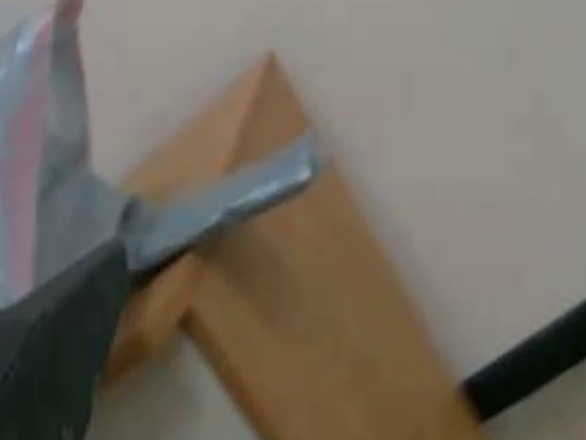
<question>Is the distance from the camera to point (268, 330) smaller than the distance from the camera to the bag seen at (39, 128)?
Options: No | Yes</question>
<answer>No</answer>
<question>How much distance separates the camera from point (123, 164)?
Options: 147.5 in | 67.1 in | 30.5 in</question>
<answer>30.5 in</answer>
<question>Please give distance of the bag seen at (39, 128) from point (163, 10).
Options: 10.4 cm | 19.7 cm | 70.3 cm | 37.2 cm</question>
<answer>37.2 cm</answer>
